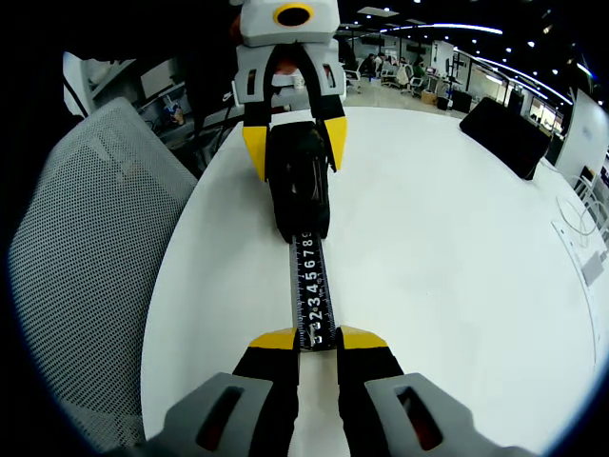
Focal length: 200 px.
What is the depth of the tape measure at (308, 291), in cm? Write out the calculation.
True size ≈ 2.3 cm
Edges: (295, 294), (328, 289)
Apparent size = √((328 − 295)² + (294 − 289)²) = 33 px
Distance from the camera = focal length × true size / apparent size = 200 × 2.3 / 33 = 13.9 cm
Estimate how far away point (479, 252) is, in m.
0.147
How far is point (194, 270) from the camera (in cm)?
16.2
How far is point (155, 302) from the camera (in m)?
0.141
